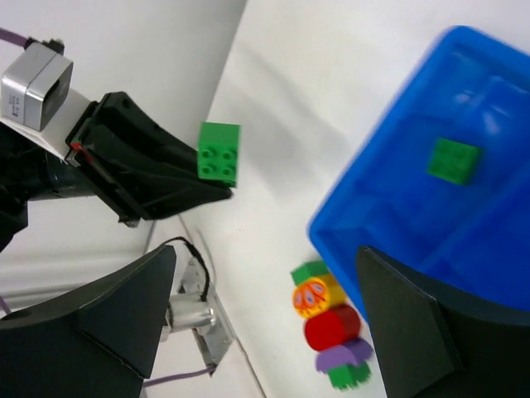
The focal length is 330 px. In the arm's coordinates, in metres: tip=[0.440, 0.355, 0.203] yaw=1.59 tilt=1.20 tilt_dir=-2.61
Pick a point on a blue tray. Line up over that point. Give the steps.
Blue tray: pixel (460, 234)
Going straight down, the gripper lands at: (457, 240)
Error right in the image ≈ 0.024 m
Error up in the image ≈ 0.006 m
Image right, in the arm's axes = (cos(yaw), sin(yaw)) = (cos(1.59), sin(1.59)) = (-0.019, 1.000)
Image up, in the arm's axes = (-sin(yaw), cos(yaw)) = (-1.000, -0.019)
Move = error right · image right + error up · image up = 0.024 · (-0.019, 1.000) + 0.006 · (-1.000, -0.019) = (-0.006, 0.024) m
Target = tip + move = (0.440, 0.355) + (-0.006, 0.024) = (0.434, 0.379) m
Distance to move = √((-0.006)² + 0.024²) = 0.025 m
Lined up already (within 0.02 m)? 0.025 ≥ 0.02, so no
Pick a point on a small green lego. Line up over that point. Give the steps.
Small green lego: pixel (344, 377)
Going straight down, the gripper lands at: (457, 240)
Error right in the image ≈ -0.109 m
Error up in the image ≈ -0.143 m
Image right, in the arm's axes = (cos(yaw), sin(yaw)) = (cos(1.59), sin(1.59)) = (-0.019, 1.000)
Image up, in the arm's axes = (-sin(yaw), cos(yaw)) = (-1.000, -0.019)
Move = error right · image right + error up · image up = -0.109 · (-0.019, 1.000) + (-0.143) · (-1.000, -0.019) = (0.145, -0.106) m
Target = tip + move = (0.440, 0.355) + (0.145, -0.106) = (0.585, 0.249) m
Distance to move = √(0.145² + (-0.106)²) = 0.180 m
Lined up already (within 0.02 m)? 0.180 ≥ 0.02, so no
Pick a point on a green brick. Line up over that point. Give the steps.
Green brick: pixel (315, 269)
Going straight down, the gripper lands at: (457, 240)
Error right in the image ≈ -0.153 m
Error up in the image ≈ -0.034 m
Image right, in the arm's axes = (cos(yaw), sin(yaw)) = (cos(1.59), sin(1.59)) = (-0.019, 1.000)
Image up, in the arm's axes = (-sin(yaw), cos(yaw)) = (-1.000, -0.019)
Move = error right · image right + error up · image up = -0.153 · (-0.019, 1.000) + (-0.034) · (-1.000, -0.019) = (0.037, -0.152) m
Target = tip + move = (0.440, 0.355) + (0.037, -0.152) = (0.477, 0.203) m
Distance to move = √(0.037² + (-0.152)²) = 0.156 m
Lined up already (within 0.02 m)? 0.156 ≥ 0.02, so no
